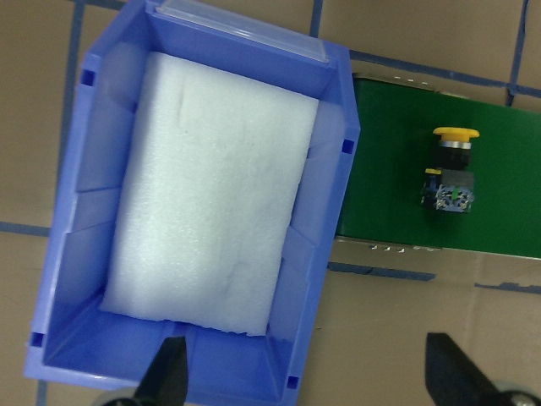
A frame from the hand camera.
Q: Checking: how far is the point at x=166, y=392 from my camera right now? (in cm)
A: 12.0 cm
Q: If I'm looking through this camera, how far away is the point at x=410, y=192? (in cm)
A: 37.8 cm
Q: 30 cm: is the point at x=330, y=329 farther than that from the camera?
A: Yep
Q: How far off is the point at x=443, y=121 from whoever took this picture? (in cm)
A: 37.9 cm
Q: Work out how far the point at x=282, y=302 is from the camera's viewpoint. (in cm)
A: 36.5 cm
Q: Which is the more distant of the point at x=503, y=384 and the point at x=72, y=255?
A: The point at x=503, y=384
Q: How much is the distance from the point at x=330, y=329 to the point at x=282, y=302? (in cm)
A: 11.8 cm
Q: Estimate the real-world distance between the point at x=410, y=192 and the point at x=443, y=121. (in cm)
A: 7.6 cm
